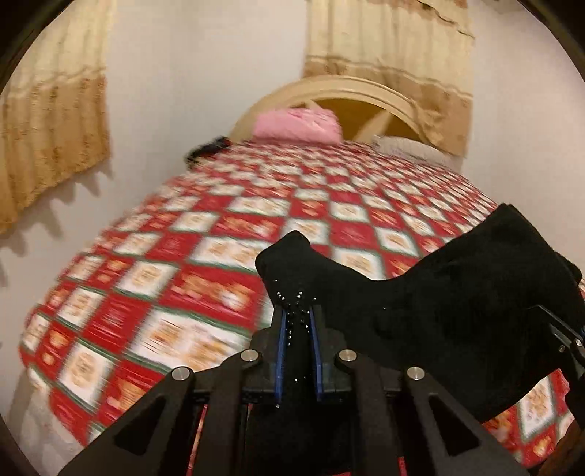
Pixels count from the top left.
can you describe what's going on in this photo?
a dark gripper is holding up a piece of black fabric in a bedroom. behind it is a bed with a patterned cover, a curved headboard and a pink pillow. pale curtains hang at the back and on the left.
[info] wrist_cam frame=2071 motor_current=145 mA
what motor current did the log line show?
145 mA
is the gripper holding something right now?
yes, it looks like it
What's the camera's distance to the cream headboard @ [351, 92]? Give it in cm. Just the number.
135
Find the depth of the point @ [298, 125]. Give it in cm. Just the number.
125
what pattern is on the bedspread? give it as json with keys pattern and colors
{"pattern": "checkered squares with floral motifs", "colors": ["red", "cream"]}
